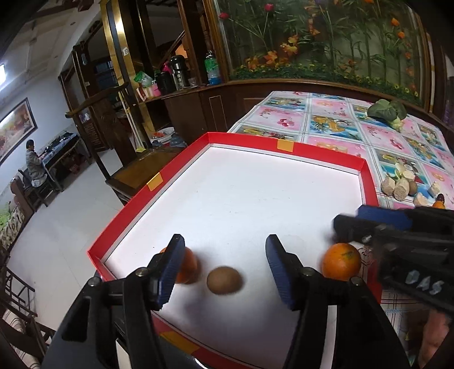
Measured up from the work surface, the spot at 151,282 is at 7.0 centimetres.
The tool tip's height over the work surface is 3.0 centimetres.
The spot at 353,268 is 2.6 centimetres above the work surface.
